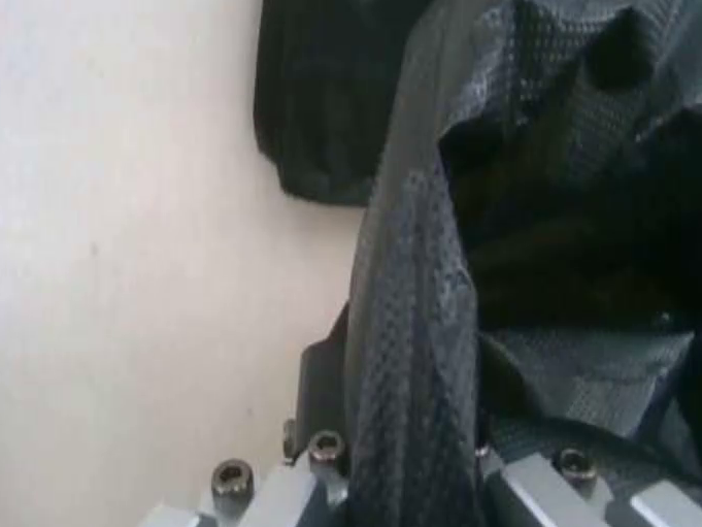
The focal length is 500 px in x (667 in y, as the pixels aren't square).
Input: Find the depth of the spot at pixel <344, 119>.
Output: 323 millimeters
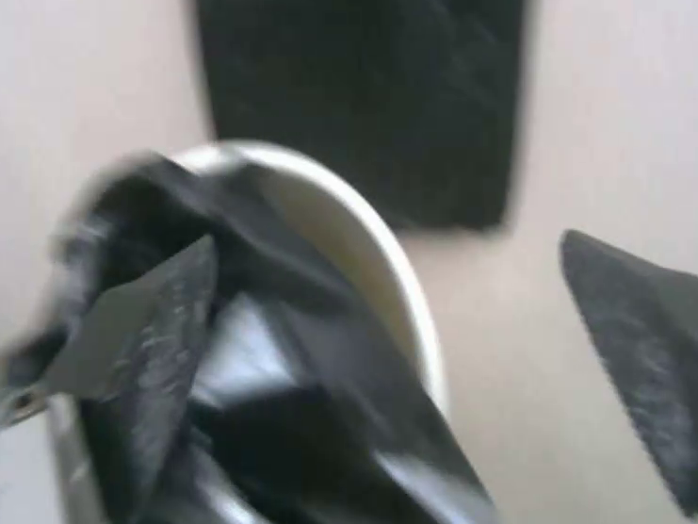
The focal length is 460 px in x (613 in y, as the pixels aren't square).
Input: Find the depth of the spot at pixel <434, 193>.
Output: 439 millimeters
